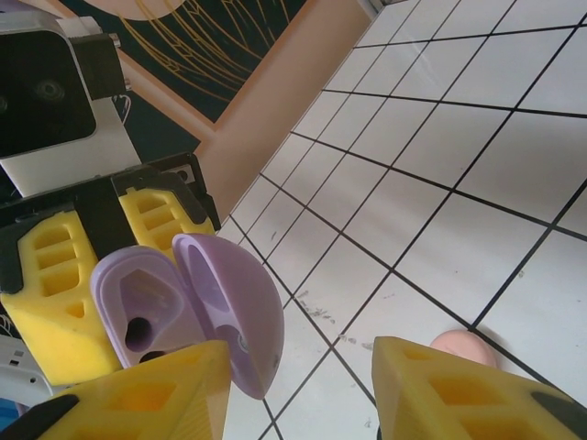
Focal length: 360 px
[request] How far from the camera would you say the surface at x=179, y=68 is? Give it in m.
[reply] around 0.650 m
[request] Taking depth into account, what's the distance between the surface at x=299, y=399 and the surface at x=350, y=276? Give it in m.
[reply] around 0.138 m
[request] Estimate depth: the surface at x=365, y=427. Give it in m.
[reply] around 0.303 m
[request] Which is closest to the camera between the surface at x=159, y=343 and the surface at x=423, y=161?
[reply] the surface at x=159, y=343
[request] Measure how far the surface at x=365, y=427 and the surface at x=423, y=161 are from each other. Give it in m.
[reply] around 0.278 m
